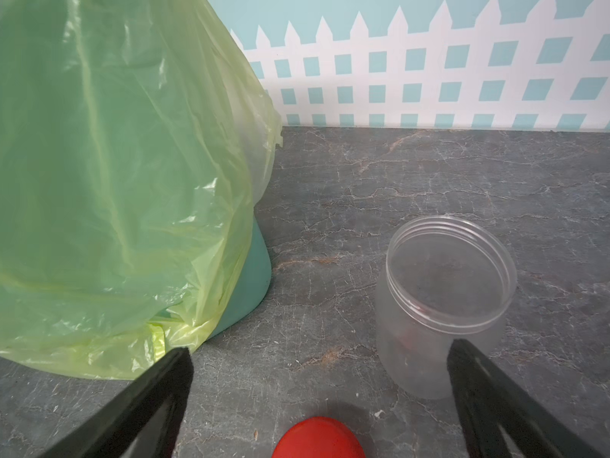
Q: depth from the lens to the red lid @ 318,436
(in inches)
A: 7.1 inches
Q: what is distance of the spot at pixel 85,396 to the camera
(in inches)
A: 10.4 inches
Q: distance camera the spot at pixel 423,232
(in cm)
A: 15.9 centimeters
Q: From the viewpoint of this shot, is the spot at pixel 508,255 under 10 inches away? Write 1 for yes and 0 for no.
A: 1
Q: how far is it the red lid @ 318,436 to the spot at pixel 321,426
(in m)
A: 0.005 meters
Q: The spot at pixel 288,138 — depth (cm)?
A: 49.8 centimeters
